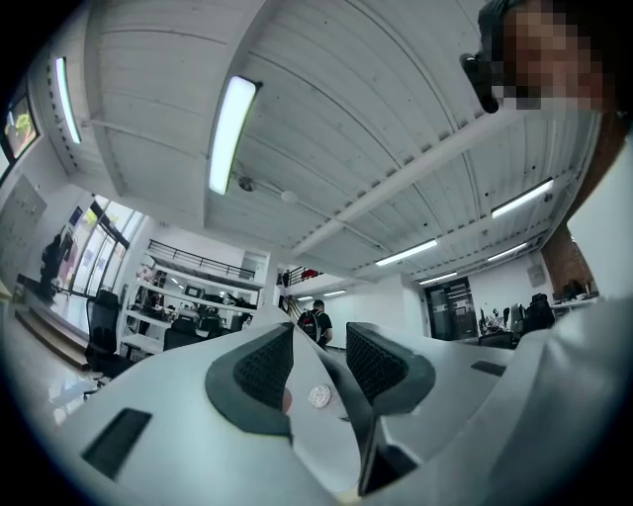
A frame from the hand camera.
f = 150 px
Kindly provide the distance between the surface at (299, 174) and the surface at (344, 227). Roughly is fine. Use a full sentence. Going straight from the surface at (299, 174) to the surface at (344, 227) covers 4ft.
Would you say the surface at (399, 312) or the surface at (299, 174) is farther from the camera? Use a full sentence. Comparing how far the surface at (399, 312) and the surface at (299, 174) are from the camera, the farther is the surface at (399, 312).
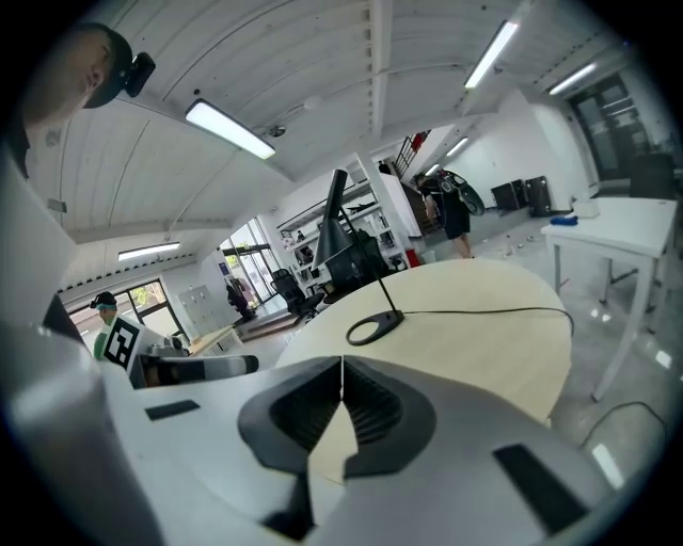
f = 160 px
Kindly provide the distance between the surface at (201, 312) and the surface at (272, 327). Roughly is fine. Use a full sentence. Going straight from the surface at (201, 312) to the surface at (272, 327) covers 6ft.
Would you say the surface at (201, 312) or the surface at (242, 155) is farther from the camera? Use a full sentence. Comparing how far the surface at (201, 312) and the surface at (242, 155) are from the camera, the farther is the surface at (201, 312).
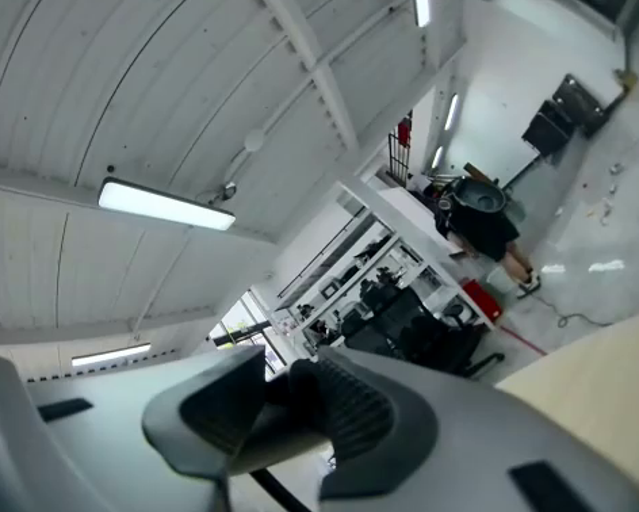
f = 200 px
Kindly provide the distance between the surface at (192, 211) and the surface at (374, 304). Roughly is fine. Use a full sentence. Going straight from the surface at (192, 211) to the surface at (374, 304) covers 6ft.
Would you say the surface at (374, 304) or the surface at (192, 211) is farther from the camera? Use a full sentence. Comparing how far the surface at (374, 304) and the surface at (192, 211) are from the camera, the farther is the surface at (374, 304).
